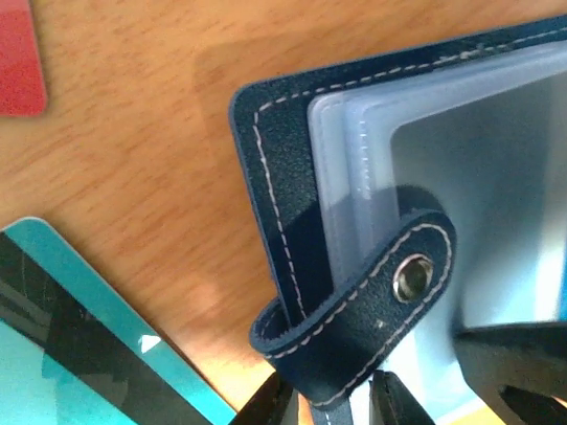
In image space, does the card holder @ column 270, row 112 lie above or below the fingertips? The card holder @ column 270, row 112 appears above the fingertips in the image.
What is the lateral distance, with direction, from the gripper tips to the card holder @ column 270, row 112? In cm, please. It's 1.1 cm left.
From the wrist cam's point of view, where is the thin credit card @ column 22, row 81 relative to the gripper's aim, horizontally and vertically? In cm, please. 4.8 cm left and 6.8 cm up, then it's aligned.
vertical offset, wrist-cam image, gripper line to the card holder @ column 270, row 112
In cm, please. Shift 6.2 cm up to line up.
